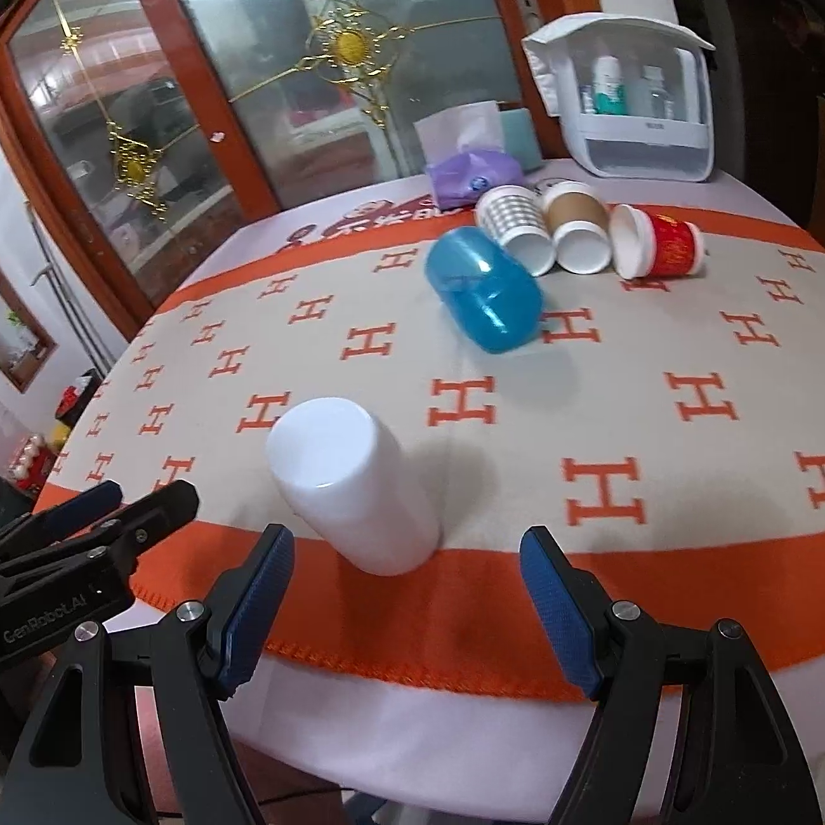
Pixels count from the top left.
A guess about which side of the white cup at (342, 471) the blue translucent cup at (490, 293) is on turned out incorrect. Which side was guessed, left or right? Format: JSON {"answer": "left"}
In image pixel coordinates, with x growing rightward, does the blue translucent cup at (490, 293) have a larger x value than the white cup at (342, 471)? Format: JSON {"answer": "yes"}
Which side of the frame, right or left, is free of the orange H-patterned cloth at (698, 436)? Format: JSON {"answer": "left"}
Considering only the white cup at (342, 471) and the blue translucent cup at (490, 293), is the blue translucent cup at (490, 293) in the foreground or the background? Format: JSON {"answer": "the background"}
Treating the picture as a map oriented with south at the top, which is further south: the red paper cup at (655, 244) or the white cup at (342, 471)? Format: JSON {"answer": "the red paper cup"}
